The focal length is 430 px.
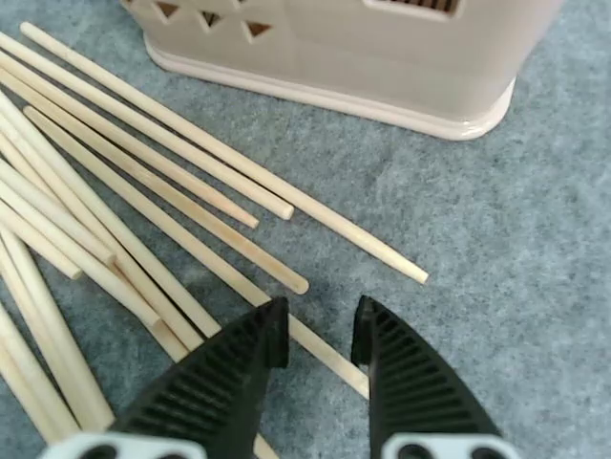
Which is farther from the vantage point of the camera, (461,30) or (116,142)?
(116,142)

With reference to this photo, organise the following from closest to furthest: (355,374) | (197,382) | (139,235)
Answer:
1. (197,382)
2. (355,374)
3. (139,235)

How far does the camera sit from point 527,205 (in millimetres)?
148

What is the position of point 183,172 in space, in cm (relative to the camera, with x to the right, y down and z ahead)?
(-4.9, -2.1, 15.8)

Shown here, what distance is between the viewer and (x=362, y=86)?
14.7 centimetres

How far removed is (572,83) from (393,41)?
8.2 cm

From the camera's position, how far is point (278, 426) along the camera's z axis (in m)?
0.138

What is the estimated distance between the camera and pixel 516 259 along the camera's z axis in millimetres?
144

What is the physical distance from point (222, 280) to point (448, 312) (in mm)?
77

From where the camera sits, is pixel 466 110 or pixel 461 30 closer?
pixel 461 30

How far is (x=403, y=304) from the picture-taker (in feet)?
0.470

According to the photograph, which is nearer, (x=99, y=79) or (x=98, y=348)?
(x=98, y=348)

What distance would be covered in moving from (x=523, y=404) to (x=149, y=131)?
159mm

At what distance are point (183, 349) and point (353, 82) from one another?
10.6 centimetres

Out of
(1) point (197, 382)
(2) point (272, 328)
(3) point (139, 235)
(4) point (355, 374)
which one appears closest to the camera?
(1) point (197, 382)

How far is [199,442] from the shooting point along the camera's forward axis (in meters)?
0.076

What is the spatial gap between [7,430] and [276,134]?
0.138 meters

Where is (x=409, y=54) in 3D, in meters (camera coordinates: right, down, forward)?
(0.026, -0.049, 0.122)

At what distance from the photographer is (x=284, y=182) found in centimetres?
15.4

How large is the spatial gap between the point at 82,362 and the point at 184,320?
0.120 feet

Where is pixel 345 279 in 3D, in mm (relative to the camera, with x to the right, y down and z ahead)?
(9, 17, 147)

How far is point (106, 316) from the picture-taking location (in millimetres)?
151

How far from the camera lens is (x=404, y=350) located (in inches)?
4.18
